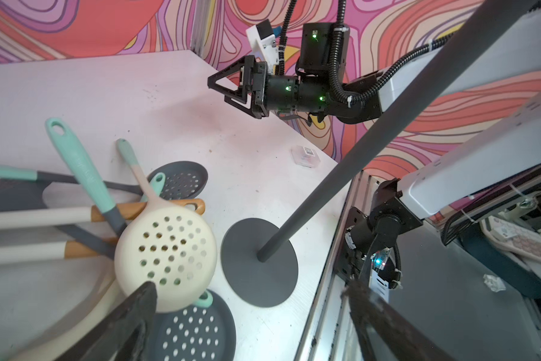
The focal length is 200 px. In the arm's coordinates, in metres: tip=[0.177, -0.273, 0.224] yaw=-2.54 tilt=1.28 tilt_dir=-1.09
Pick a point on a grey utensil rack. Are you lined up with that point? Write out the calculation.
Grey utensil rack: at (337, 176)
Spot straight below the gripper: (183, 355)
Error right in the picture ≈ 0.089 m
Error up in the picture ≈ 0.106 m
Picture right, in the arm's axes = (cos(yaw), sin(yaw)) = (cos(-2.54), sin(-2.54)) = (-0.824, -0.566)
Picture up, in the arm's axes = (-sin(yaw), cos(yaw)) = (0.566, -0.824)
Move = error right * picture right + error up * picture up = 0.089 * (-0.824, -0.566) + 0.106 * (0.566, -0.824) = (-0.013, -0.138) m
Target = tip + move = (0.177, -0.273) + (-0.013, -0.138) = (0.164, -0.411) m
Length of the move = sqrt((-0.013)^2 + (-0.138)^2) = 0.139 m
Lined up (within 0.02 m)? 0.139 >= 0.02, so no
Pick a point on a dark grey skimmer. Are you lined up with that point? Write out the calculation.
Dark grey skimmer: at (192, 333)
Spot straight below the gripper: (183, 355)
Error right in the picture ≈ 0.007 m
Error up in the picture ≈ 0.019 m
Picture right, in the arm's axes = (cos(yaw), sin(yaw)) = (cos(-2.54), sin(-2.54)) = (-0.824, -0.566)
Picture up, in the arm's axes = (-sin(yaw), cos(yaw)) = (0.566, -0.824)
Move = error right * picture right + error up * picture up = 0.007 * (-0.824, -0.566) + 0.019 * (0.566, -0.824) = (0.005, -0.020) m
Target = tip + move = (0.177, -0.273) + (0.005, -0.020) = (0.182, -0.293) m
Length of the move = sqrt(0.005^2 + (-0.020)^2) = 0.021 m
Lined up (within 0.02 m)? 0.021 >= 0.02, so no
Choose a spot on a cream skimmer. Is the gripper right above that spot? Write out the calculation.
Cream skimmer: at (167, 248)
Spot straight below the gripper: (183, 355)
Error right in the picture ≈ -0.046 m
Error up in the picture ≈ 0.068 m
Picture right, in the arm's axes = (cos(yaw), sin(yaw)) = (cos(-2.54), sin(-2.54)) = (-0.824, -0.566)
Picture up, in the arm's axes = (-sin(yaw), cos(yaw)) = (0.566, -0.824)
Move = error right * picture right + error up * picture up = -0.046 * (-0.824, -0.566) + 0.068 * (0.566, -0.824) = (0.076, -0.030) m
Target = tip + move = (0.177, -0.273) + (0.076, -0.030) = (0.253, -0.303) m
Length of the move = sqrt(0.076^2 + (-0.030)^2) = 0.082 m
Lined up (within 0.02 m)? 0.082 >= 0.02, so no
